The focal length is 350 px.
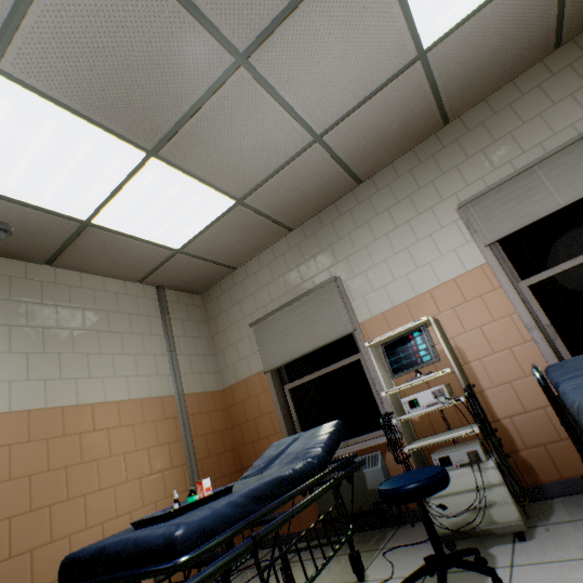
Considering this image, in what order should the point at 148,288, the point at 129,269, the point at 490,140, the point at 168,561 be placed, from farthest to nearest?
the point at 148,288
the point at 129,269
the point at 490,140
the point at 168,561

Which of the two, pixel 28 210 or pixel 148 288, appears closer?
pixel 28 210

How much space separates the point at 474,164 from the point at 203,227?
2.78 m

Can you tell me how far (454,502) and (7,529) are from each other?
312 centimetres

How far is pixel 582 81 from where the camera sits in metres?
2.89

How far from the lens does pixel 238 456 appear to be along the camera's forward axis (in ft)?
14.1

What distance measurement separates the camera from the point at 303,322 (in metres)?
3.99

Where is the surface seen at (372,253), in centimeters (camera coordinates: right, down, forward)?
(88, -41, 372)

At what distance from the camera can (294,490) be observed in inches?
76.9

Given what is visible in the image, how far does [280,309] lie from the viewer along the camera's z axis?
4161 mm

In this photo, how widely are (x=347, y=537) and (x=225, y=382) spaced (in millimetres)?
2785

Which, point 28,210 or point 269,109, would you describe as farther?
point 28,210

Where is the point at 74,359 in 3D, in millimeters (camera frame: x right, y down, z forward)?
(-2076, 655, 3346)

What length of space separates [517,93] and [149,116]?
3.21 meters

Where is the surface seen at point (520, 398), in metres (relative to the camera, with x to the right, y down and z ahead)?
(1.87, 0.87, 2.77)

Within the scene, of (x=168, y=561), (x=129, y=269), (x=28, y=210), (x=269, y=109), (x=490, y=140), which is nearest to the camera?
(x=168, y=561)

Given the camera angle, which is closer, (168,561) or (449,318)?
(168,561)

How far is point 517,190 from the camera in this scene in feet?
9.72

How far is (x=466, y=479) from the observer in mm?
2296

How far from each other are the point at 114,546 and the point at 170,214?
9.00 ft

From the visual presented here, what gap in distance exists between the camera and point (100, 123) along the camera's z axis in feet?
7.98

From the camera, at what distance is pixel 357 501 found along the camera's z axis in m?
3.20

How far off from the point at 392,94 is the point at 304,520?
4239 mm
